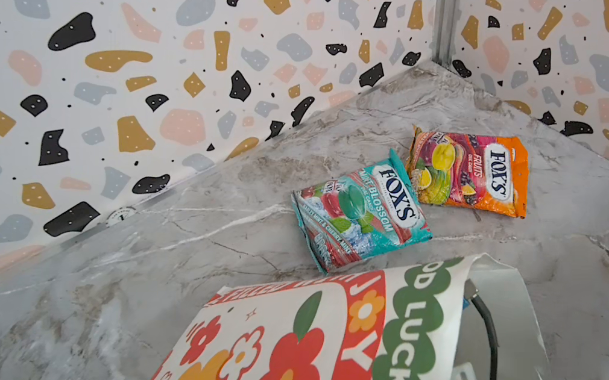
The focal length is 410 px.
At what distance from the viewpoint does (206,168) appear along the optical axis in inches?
25.35

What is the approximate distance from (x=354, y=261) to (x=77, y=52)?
1.204 ft

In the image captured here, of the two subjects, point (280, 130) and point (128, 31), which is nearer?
point (128, 31)

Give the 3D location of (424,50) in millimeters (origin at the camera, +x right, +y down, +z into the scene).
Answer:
(237, -254, 771)

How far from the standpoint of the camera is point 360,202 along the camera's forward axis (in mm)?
484

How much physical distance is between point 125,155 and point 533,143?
0.572 m

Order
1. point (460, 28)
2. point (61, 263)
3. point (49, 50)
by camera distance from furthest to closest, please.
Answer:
point (460, 28) → point (61, 263) → point (49, 50)

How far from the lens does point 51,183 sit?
21.35 inches

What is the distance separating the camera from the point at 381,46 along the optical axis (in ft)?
2.324

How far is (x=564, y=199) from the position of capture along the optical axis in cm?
48.7

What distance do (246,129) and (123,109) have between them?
0.170 meters

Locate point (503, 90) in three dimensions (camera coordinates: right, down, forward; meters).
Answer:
(0.373, -0.174, 0.710)

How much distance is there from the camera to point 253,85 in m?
0.618

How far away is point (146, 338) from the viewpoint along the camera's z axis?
44.8cm

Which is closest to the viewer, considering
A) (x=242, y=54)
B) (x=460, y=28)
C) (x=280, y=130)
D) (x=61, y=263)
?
(x=61, y=263)

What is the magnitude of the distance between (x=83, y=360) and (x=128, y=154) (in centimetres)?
24.1

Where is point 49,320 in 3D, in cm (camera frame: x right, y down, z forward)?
(-26.6, 13.2, 48.2)

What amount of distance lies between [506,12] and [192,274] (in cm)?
61.5

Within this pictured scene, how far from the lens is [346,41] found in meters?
0.664

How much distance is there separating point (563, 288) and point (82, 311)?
1.736 feet

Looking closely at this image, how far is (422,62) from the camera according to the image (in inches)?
30.86

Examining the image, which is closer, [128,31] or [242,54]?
[128,31]
